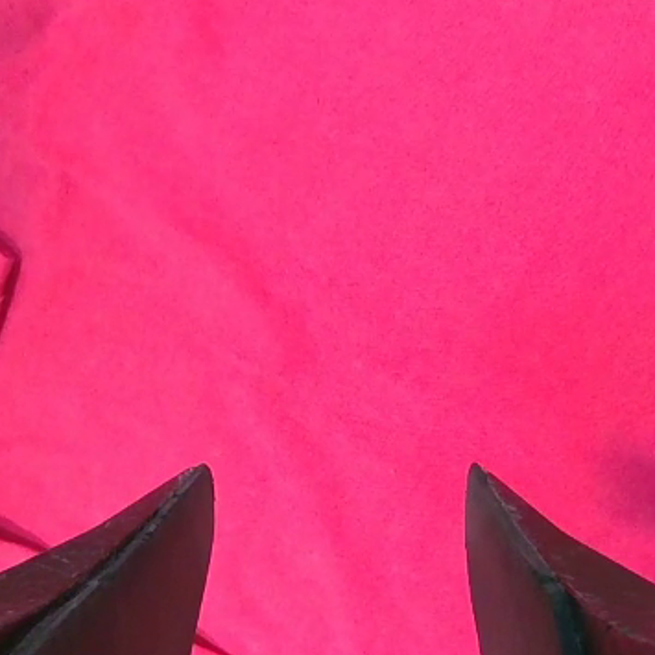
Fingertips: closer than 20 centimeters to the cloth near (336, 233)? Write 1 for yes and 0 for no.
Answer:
1
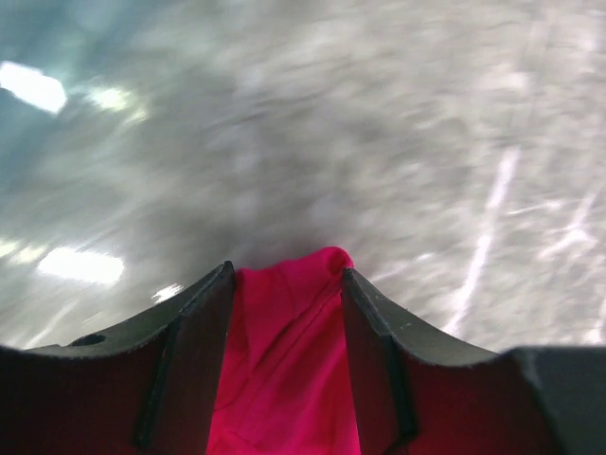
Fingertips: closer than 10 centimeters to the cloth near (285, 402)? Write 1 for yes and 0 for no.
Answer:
1
